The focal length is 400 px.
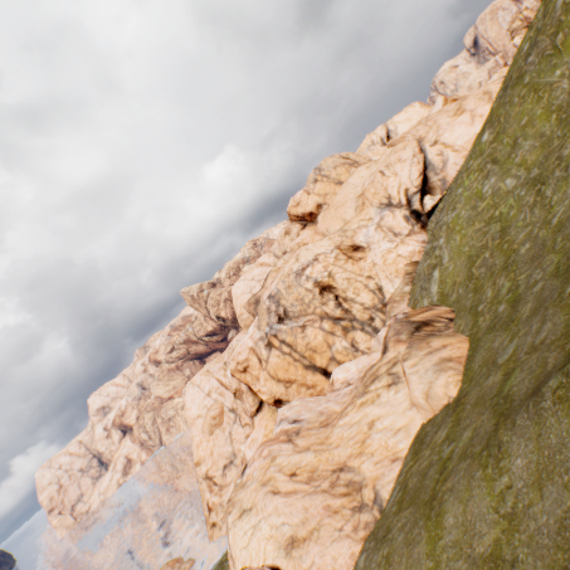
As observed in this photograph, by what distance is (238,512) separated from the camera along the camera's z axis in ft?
77.0

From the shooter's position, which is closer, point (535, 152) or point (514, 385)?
point (514, 385)

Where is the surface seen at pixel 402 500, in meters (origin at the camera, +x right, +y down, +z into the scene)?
(4.67, 8.64, 17.28)

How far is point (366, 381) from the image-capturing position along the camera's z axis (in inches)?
1089

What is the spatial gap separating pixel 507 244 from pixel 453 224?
301 inches

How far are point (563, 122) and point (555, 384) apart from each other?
22.6 metres

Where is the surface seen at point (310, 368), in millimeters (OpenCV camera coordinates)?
(2672, 9111, 45908)

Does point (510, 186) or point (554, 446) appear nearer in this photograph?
point (554, 446)

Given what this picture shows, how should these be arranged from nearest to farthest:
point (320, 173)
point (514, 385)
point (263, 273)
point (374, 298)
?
point (514, 385) → point (374, 298) → point (320, 173) → point (263, 273)

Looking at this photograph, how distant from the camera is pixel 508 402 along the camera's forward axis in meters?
13.8

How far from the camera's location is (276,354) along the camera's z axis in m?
47.5

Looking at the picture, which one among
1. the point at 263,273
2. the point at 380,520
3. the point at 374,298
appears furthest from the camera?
the point at 263,273

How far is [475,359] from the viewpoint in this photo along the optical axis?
2076cm

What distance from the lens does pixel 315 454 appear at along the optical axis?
24.5 m

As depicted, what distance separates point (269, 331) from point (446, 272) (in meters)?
21.9

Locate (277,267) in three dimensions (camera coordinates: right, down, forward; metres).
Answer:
(-1.33, -2.97, 63.70)

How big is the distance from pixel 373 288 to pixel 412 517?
31684mm

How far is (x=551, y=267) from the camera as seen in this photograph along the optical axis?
18633 mm

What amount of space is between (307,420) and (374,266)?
21.7m

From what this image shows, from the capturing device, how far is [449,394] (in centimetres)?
2035

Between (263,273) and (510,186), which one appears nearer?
(510,186)

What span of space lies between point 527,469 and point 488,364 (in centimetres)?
839

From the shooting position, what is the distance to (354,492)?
20.8 meters
